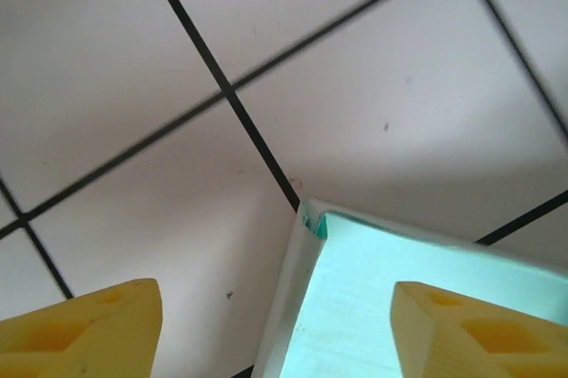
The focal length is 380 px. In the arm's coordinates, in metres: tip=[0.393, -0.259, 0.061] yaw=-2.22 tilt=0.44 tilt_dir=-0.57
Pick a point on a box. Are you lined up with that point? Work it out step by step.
Box: pixel (353, 312)
Spot straight below the gripper: (279, 245)
Error right in the picture: about 0.029 m
Error up in the picture: about -0.026 m
Picture right, in the arm's axes = (cos(yaw), sin(yaw)) = (cos(-2.22), sin(-2.22)) = (-0.605, -0.797)
Picture up, in the arm's axes = (-sin(yaw), cos(yaw)) = (0.797, -0.605)
Move = error right * picture right + error up * picture up = 0.029 * (-0.605, -0.797) + (-0.026) * (0.797, -0.605) = (-0.038, -0.007) m
Target = tip + move = (0.393, -0.259) + (-0.038, -0.007) = (0.355, -0.266) m
Distance to move = sqrt((-0.038)^2 + (-0.007)^2) = 0.039 m
Lined up (within 0.02 m)? 0.039 >= 0.02, so no
